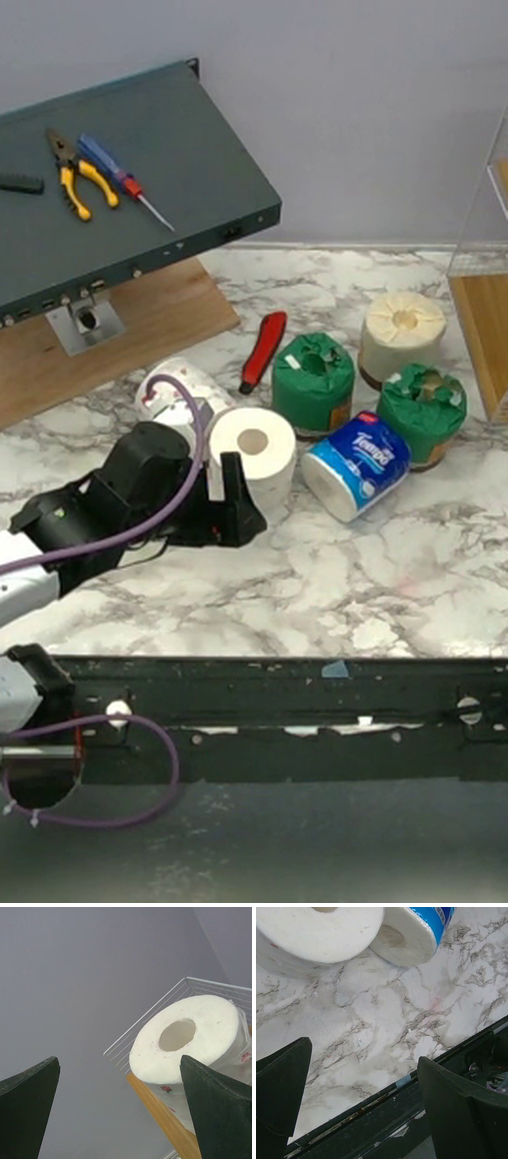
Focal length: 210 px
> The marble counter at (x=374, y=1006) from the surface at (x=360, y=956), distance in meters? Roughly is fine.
0.07 m
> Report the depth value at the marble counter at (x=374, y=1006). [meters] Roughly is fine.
0.31 m
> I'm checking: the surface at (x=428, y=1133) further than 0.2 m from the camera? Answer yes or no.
Yes
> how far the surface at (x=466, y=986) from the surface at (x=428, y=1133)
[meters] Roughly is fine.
0.30 m
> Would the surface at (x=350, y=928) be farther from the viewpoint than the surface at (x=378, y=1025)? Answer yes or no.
No
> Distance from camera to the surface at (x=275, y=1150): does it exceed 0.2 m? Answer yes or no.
No
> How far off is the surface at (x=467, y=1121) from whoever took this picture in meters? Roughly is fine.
0.08 m
